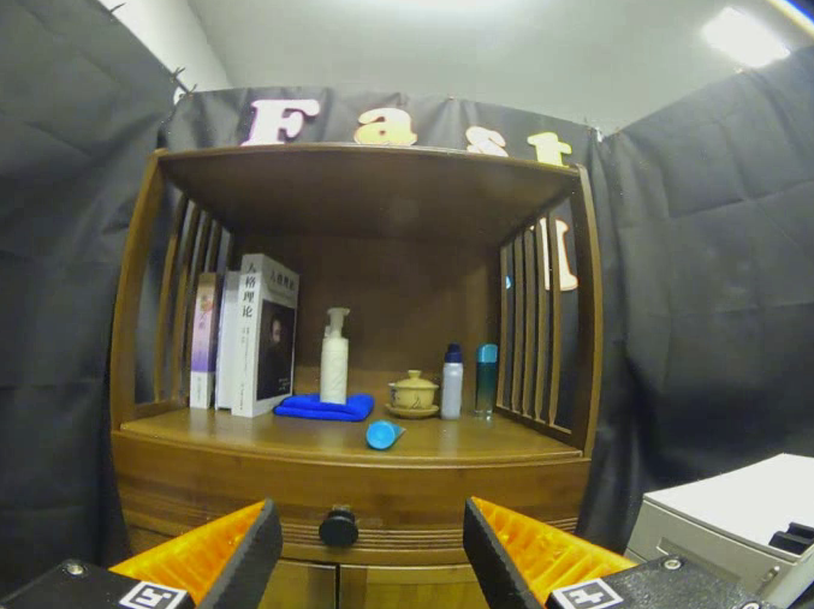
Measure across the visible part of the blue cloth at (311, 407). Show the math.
Real span: about 14.9 cm
Opposite edges: (275, 407), (372, 407)
Span in pixels = 372 - 275 = 97 px
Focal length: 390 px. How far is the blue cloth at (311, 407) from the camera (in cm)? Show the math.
Depth = focal length * real span / span in pixels = 390 * 14.9 / 97 = 59.9 cm
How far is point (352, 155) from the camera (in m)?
0.433
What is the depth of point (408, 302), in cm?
75.8
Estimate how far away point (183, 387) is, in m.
0.558
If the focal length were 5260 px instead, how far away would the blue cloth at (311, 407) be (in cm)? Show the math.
Depth = focal length * real span / span in pixels = 5260 * 14.9 / 97 = 808.0 cm
